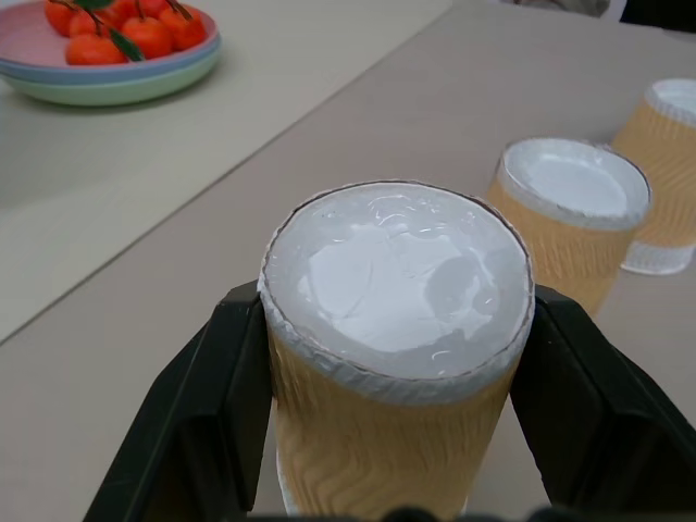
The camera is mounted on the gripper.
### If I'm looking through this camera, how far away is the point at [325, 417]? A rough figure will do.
About 7 centimetres.

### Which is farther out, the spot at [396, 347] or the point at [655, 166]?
The point at [655, 166].

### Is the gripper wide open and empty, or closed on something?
The gripper is closed on an object.

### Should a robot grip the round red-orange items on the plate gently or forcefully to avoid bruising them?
Gently

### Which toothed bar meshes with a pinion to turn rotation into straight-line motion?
A rack

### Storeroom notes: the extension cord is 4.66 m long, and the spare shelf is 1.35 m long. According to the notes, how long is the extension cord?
The extension cord is 4.66 m long.

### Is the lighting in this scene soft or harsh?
Soft and fairly even

